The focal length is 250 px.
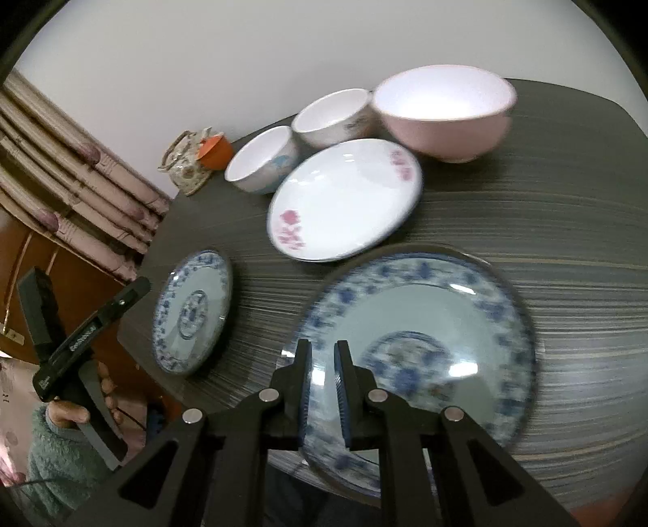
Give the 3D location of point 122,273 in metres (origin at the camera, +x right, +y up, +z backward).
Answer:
(-0.756, 0.018, -0.722)

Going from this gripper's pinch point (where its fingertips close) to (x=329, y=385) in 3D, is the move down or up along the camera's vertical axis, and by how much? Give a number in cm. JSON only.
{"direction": "down", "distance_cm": 4.5}

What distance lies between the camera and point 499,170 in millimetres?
176

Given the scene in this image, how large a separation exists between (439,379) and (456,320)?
0.041 metres

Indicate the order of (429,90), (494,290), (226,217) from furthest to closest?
(226,217), (429,90), (494,290)

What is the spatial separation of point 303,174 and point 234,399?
10.31 inches

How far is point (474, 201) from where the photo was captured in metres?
0.180

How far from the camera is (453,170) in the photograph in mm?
202

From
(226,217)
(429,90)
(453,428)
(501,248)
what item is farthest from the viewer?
(226,217)

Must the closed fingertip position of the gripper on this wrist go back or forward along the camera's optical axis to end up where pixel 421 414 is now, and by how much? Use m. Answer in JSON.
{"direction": "back", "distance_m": 0.053}

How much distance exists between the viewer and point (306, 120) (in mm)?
294

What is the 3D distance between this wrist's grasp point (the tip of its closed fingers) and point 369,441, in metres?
0.063

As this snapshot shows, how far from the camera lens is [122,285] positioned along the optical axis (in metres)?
0.736

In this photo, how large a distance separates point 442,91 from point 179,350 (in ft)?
1.453

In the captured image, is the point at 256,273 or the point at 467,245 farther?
the point at 256,273

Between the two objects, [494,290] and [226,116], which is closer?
[494,290]

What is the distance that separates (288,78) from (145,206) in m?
0.774

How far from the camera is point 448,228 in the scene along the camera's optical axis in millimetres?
185

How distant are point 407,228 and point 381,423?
0.550 feet

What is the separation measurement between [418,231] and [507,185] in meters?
0.104

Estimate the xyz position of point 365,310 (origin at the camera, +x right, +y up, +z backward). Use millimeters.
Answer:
(34, -24, -184)

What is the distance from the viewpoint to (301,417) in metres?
0.073

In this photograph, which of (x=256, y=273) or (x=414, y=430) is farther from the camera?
(x=256, y=273)

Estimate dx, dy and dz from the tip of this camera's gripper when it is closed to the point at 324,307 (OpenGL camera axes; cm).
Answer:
(0.3, 1.4, -6.5)

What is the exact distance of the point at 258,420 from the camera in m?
0.065

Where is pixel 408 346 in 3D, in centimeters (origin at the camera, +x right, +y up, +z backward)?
(6.1, -4.8, -16.0)

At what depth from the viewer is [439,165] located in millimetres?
211
